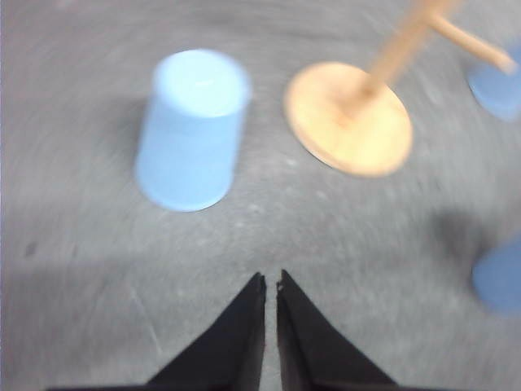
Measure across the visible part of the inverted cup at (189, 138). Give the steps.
Actual size: about 13.2 cm
Edge pixels: (175, 210), (208, 50)
Size in pixels = sqrt((208 - 175)^2 + (210 - 50)^2) = 163 px
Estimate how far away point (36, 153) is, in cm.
30.5
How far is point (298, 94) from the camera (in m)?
0.41
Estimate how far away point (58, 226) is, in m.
0.28
